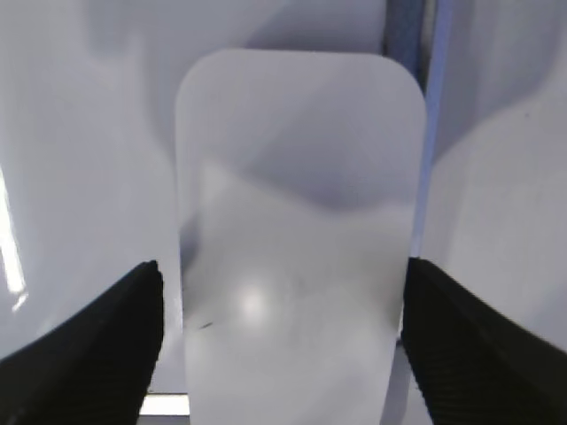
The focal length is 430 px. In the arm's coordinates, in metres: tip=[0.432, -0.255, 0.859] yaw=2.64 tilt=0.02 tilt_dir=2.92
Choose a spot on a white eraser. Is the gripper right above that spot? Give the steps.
White eraser: pixel (298, 204)
Spot straight below the gripper: (281, 287)
Gap right in the picture ≈ 0.004 m
Gap up in the picture ≈ 0.026 m
Picture right, in the arm's axes = (cos(yaw), sin(yaw)) = (cos(2.64), sin(2.64)) = (-0.877, 0.481)
Picture up, in the arm's axes = (-sin(yaw), cos(yaw)) = (-0.481, -0.877)
Move = gap right × picture right + gap up × picture up = 0.004 × (-0.877, 0.481) + 0.026 × (-0.481, -0.877) = (-0.016, -0.021) m
Goal = tip + move = (0.432, -0.255) + (-0.016, -0.021) = (0.416, -0.276) m
Length of the move = √((-0.016)² + (-0.021)²) = 0.026 m
Lined up (within 0.02 m)? 0.026 ≥ 0.02, so no
